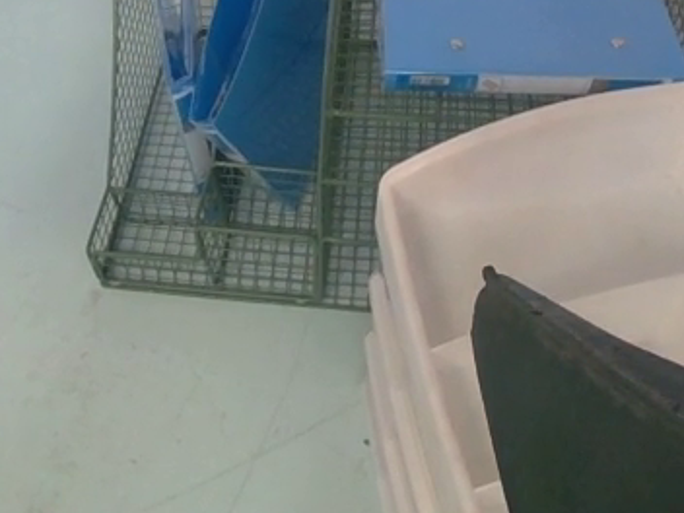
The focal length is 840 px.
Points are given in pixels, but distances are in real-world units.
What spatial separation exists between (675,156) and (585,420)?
35.4 centimetres

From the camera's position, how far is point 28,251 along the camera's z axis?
0.666m

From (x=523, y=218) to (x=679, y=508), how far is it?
0.356 meters

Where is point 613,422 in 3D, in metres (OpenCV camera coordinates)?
(0.030, 0.018, 0.100)

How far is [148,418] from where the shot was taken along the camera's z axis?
58.9 cm

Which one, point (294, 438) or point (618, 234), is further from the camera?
point (294, 438)

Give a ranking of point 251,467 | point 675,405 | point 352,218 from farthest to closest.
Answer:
1. point 352,218
2. point 251,467
3. point 675,405

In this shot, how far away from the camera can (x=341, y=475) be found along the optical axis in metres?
0.572

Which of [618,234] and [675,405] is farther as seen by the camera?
[618,234]

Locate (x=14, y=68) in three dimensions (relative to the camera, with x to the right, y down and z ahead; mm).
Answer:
(-324, -185, 787)

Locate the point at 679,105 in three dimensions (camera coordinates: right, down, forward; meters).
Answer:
(0.159, -0.072, 0.415)

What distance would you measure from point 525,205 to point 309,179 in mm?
288

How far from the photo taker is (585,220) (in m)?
0.435

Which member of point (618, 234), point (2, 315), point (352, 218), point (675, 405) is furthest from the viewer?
point (352, 218)

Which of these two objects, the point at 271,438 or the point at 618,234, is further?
the point at 271,438

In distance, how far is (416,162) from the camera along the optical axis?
41.8cm

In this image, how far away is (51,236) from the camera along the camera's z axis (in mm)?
675

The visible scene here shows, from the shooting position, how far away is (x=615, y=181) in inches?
17.18

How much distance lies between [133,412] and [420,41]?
324mm

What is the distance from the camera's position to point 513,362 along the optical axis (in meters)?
0.132

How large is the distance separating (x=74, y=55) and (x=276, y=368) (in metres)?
0.399

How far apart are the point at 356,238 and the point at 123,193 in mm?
206

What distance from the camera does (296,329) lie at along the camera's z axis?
634mm
